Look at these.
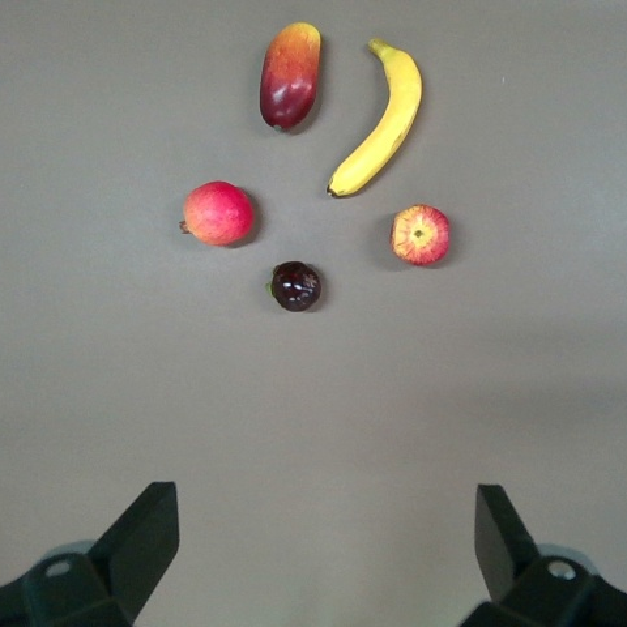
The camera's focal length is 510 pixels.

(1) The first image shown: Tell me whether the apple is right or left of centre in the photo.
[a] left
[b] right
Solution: b
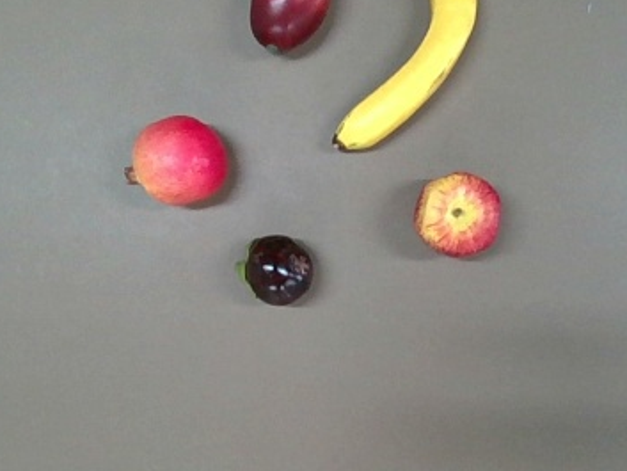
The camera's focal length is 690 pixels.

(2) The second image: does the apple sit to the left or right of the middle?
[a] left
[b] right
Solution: b
